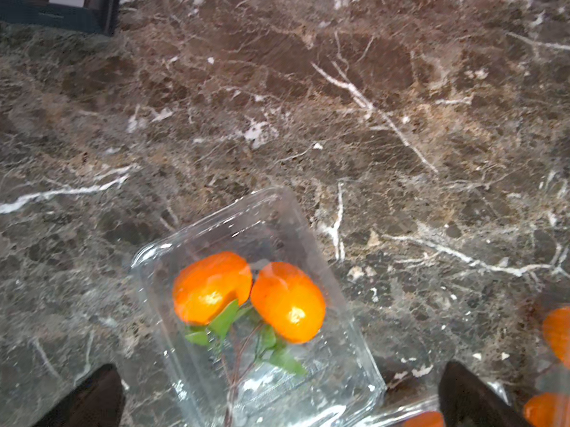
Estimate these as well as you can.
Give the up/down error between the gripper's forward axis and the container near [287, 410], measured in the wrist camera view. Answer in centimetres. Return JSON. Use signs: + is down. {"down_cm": 19.6}
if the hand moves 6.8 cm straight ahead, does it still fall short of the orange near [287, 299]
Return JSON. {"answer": true}
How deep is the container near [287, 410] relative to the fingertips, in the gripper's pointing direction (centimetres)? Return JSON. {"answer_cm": 11.1}
